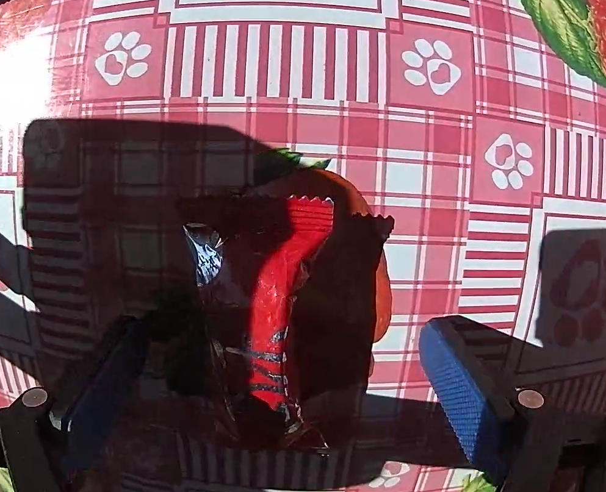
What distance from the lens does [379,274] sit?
142mm

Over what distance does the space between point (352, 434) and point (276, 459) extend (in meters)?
0.039

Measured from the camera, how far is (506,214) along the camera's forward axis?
0.138m

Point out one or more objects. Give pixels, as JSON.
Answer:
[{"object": "red foil packet", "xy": [278, 319]}]

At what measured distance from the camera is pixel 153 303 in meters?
0.142

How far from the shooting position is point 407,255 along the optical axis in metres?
0.141

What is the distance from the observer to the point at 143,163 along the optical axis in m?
0.131

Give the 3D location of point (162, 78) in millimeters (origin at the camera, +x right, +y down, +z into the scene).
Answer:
(-53, -63, 124)

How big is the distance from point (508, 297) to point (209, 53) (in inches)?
6.26

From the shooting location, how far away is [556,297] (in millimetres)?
146

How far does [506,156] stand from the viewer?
0.133 metres

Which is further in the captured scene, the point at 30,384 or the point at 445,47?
the point at 30,384

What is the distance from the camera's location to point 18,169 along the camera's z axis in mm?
129

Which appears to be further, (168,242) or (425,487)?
(425,487)

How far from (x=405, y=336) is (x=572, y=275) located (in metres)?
0.089

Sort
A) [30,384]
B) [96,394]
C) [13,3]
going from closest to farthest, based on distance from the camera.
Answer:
[96,394] → [13,3] → [30,384]

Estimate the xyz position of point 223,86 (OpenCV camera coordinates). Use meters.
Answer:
(-0.029, -0.059, 0.126)

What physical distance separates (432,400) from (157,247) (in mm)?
138
